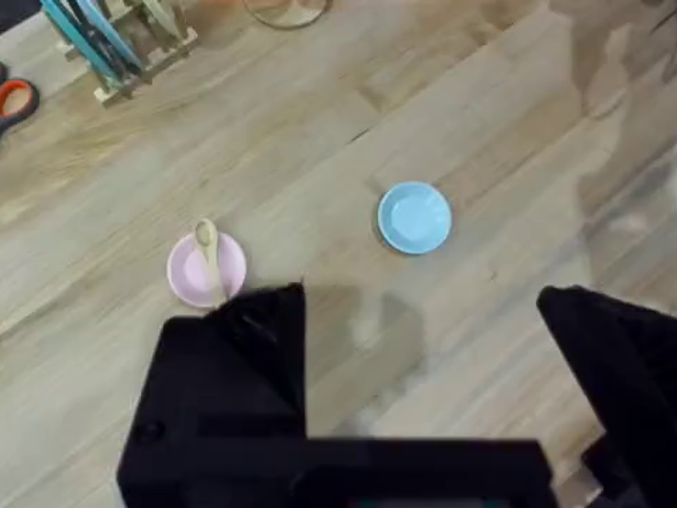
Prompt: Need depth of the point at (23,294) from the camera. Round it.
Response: About 49cm.

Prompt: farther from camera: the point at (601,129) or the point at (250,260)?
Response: The point at (601,129).

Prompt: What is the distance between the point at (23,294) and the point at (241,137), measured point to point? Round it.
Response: About 27cm.

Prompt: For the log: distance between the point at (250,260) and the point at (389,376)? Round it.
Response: About 19cm.

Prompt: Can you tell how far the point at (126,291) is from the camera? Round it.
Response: About 51cm.

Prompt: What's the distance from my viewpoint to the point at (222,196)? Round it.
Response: About 54cm.

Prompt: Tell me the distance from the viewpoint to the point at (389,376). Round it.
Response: About 53cm.

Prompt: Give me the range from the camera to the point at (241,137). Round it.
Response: About 55cm.

